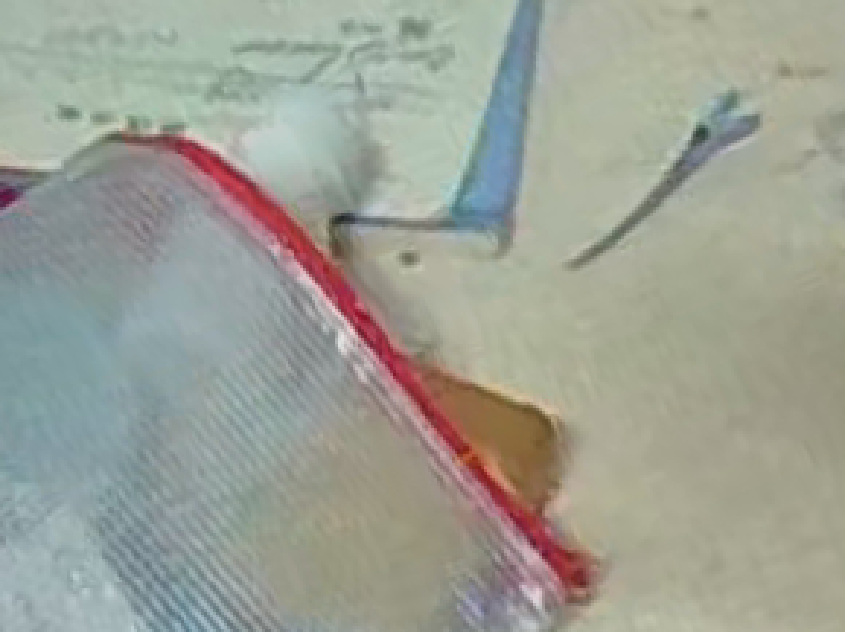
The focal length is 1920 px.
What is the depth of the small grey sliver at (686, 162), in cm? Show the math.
Opposite edges: (565, 265), (757, 108)
Real size ≈ 7.5 cm
Size in pixels = √((757 - 565)² + (265 - 108)²) = 248 px
Distance from the camera = focal length · real size / size in pixels = 1920 · 7.5 / 248 = 58.1 cm
